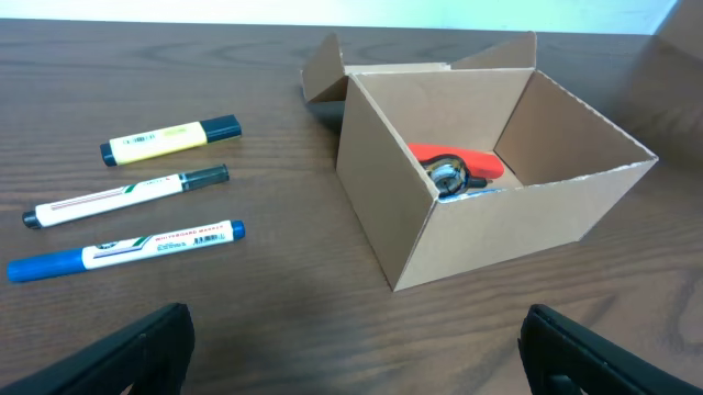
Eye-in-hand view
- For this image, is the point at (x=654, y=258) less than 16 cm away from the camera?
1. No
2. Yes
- 1.
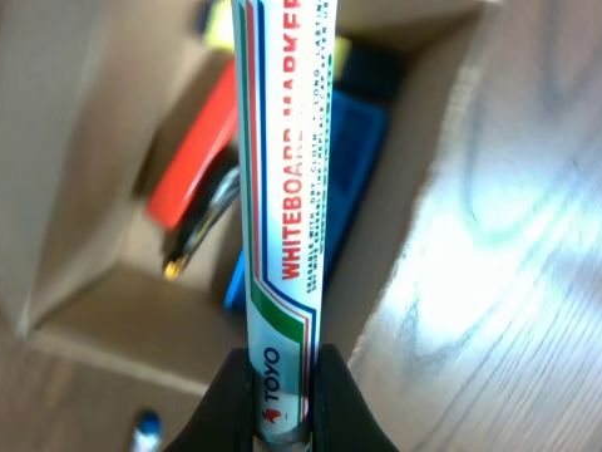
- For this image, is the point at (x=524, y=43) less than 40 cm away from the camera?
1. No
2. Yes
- 2.
